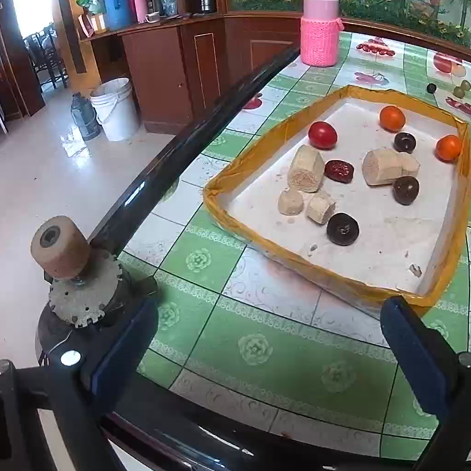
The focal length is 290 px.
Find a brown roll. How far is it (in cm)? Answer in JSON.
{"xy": [60, 248], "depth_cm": 11.9}
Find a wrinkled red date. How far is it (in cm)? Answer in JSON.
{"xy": [340, 171], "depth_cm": 26.5}
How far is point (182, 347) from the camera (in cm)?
17.3
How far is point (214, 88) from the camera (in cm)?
148.4
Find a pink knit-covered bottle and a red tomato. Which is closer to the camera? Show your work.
Pink knit-covered bottle: at (319, 22), depth ≈ 43.1 cm
Red tomato: at (322, 135), depth ≈ 29.4 cm
Compare the depths: 29.4 < 43.1
Closer: red tomato
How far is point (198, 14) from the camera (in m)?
1.23
